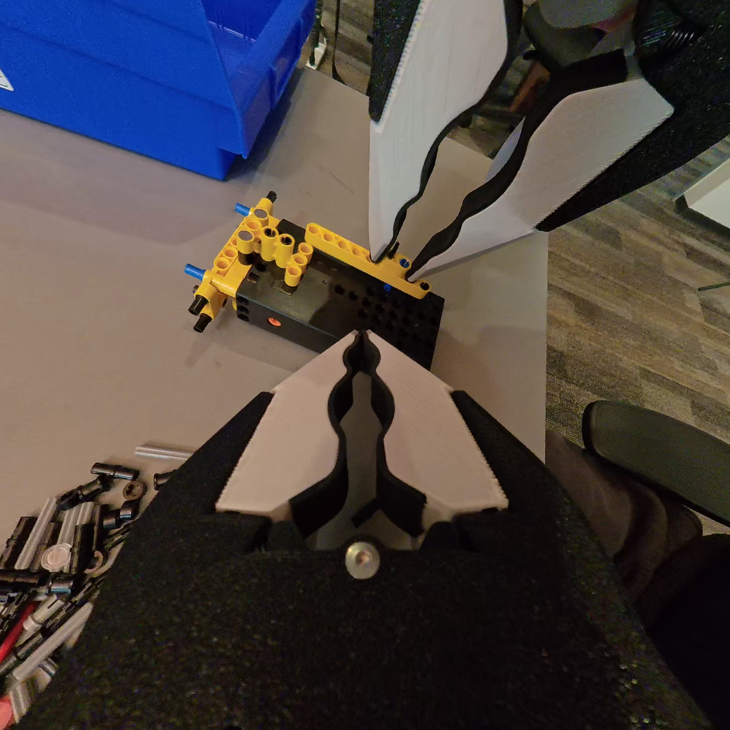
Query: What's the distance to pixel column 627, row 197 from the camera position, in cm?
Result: Approximately 201.4 cm.
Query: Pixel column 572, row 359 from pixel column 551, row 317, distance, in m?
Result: Approximately 0.203 m.
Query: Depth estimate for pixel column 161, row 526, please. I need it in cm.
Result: Approximately 6.0 cm.
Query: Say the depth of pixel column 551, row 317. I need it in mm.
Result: Approximately 1353 mm.
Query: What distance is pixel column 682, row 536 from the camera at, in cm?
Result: Approximately 29.6 cm.
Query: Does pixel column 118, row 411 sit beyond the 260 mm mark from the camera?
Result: No.
